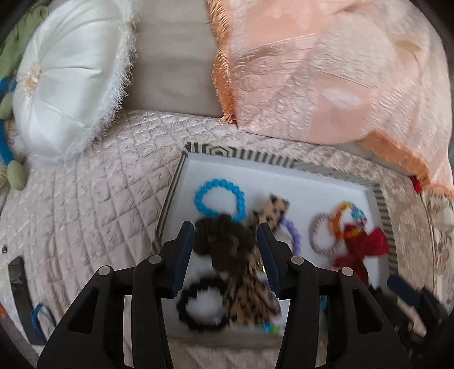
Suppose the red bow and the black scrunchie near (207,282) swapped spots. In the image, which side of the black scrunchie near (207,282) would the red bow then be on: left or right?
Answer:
left
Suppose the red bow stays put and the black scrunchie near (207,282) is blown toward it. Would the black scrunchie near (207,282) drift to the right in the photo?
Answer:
yes
